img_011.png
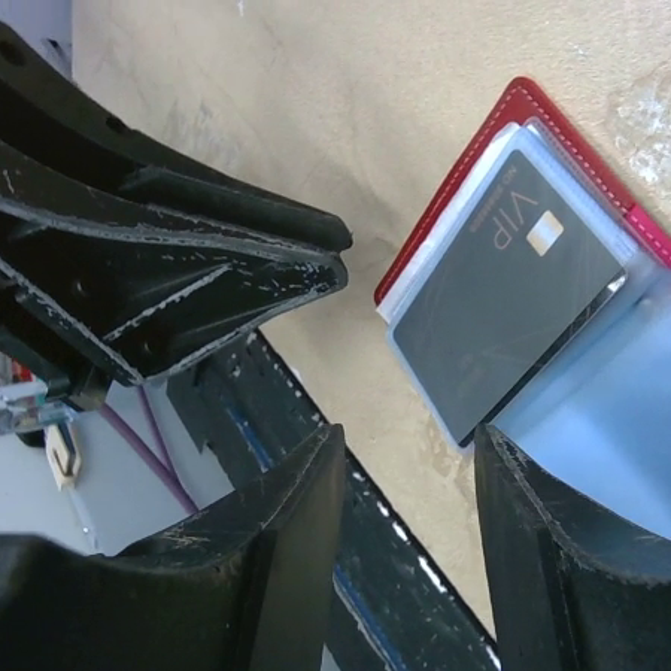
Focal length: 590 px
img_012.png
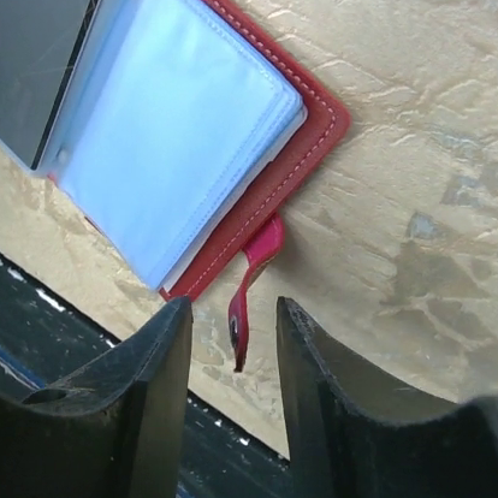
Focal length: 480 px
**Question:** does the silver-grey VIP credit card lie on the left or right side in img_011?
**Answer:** right

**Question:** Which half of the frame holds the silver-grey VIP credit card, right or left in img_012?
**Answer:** left

